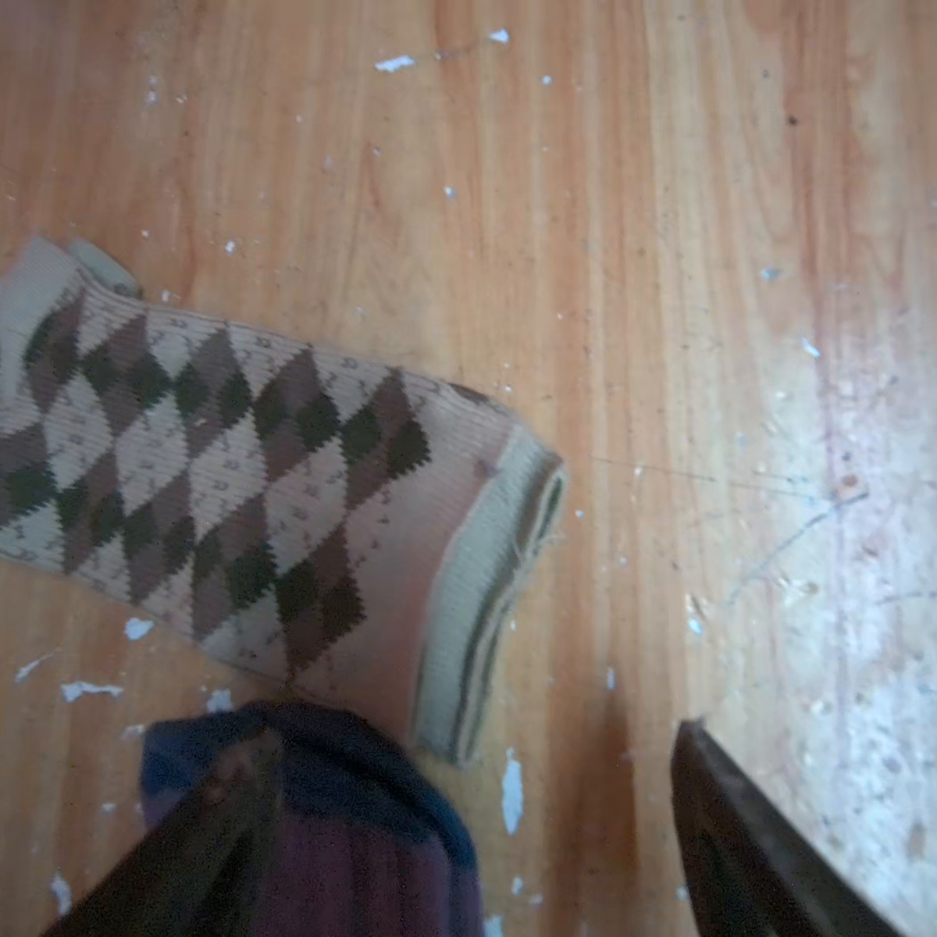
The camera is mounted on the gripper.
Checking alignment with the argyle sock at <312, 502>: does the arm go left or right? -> left
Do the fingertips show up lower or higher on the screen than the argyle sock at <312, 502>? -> lower
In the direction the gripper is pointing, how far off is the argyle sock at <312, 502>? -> 5.9 cm
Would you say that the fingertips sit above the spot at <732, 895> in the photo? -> yes
